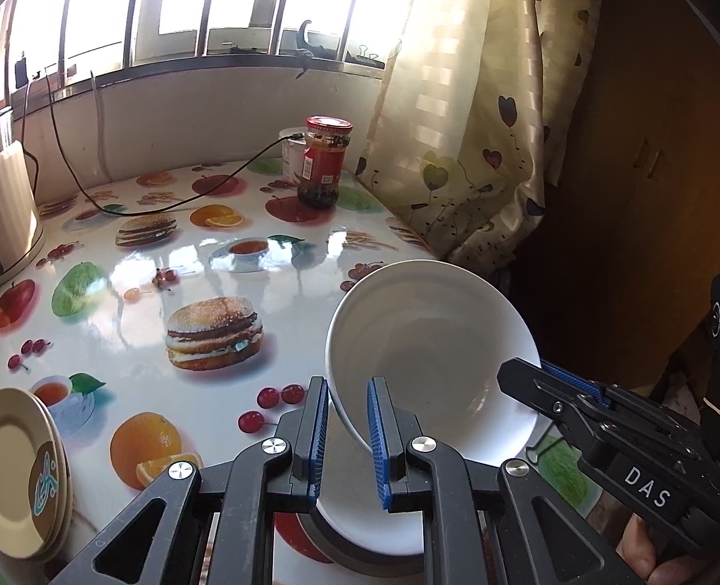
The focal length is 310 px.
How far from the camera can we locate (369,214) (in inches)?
18.63

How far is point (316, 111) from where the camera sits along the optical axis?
1.810 feet

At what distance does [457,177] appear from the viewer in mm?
545

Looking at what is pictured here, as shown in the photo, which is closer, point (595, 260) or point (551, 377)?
point (551, 377)

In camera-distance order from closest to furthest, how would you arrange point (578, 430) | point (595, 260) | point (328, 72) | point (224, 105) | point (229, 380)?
1. point (578, 430)
2. point (229, 380)
3. point (224, 105)
4. point (328, 72)
5. point (595, 260)

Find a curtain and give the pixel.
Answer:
(471, 124)

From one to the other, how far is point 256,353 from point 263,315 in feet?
0.15

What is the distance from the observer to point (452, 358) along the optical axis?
0.16m

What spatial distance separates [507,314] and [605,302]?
0.85 metres

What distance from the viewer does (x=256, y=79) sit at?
1.467ft

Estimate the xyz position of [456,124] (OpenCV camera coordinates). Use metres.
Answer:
(0.173, -0.299, 0.464)

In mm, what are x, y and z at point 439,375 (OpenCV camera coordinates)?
(44, 45, 160)

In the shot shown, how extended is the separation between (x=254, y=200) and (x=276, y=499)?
44.9 centimetres

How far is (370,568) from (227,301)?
264mm

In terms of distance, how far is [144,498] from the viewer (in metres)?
0.05

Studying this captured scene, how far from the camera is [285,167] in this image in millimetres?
488

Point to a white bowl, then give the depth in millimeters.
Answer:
(425, 343), 163 millimeters

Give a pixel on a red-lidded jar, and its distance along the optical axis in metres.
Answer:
(324, 161), 0.403 metres

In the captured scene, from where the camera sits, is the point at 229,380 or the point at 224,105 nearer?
the point at 229,380

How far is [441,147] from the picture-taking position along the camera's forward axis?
1.631 feet

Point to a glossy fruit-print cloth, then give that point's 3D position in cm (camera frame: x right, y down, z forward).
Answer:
[227,253], at (-15.7, -4.8, 33.8)
